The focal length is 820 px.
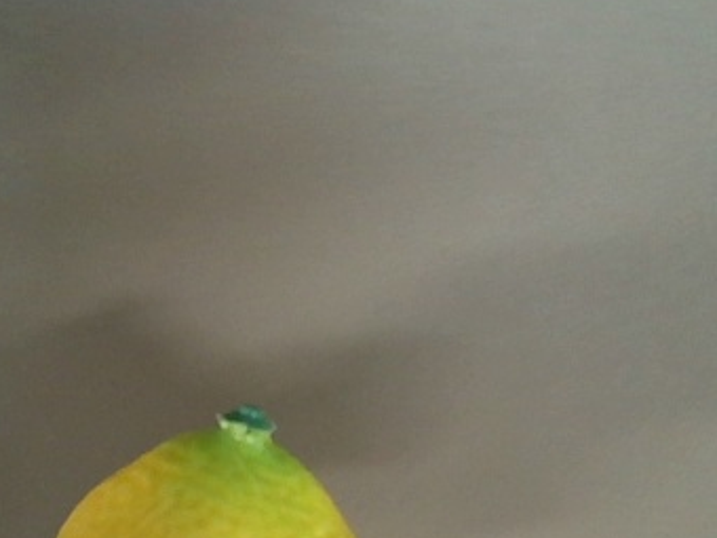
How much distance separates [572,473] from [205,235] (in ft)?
0.407

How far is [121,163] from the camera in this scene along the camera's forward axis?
185 millimetres

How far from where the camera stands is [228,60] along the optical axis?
0.179 meters

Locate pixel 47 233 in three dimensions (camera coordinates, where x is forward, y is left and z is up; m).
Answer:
(0.189, 0.074, 0.009)

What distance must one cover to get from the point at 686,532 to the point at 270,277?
14.9 cm

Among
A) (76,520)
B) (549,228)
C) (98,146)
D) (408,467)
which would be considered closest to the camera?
(76,520)

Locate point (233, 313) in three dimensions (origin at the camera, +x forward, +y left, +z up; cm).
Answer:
(20.3, 3.2, -1.1)

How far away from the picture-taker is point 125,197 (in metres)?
0.188

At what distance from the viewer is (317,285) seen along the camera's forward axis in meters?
0.203

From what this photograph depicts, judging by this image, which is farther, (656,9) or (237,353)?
(237,353)

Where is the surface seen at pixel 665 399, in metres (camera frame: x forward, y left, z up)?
(0.229, -0.082, -0.036)

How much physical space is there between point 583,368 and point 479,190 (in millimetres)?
58

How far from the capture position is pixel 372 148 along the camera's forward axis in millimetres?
191

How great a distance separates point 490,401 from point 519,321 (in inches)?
0.96

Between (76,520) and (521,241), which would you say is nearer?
(76,520)

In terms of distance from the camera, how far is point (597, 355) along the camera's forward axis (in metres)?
0.220

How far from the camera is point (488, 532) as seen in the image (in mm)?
241

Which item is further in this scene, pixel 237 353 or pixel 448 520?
pixel 448 520

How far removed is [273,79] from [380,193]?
3.6cm

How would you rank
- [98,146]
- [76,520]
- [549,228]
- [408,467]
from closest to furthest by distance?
1. [76,520]
2. [98,146]
3. [549,228]
4. [408,467]

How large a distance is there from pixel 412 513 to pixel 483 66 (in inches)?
4.91

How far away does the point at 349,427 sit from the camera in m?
0.220

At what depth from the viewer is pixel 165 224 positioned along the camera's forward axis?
0.192 metres
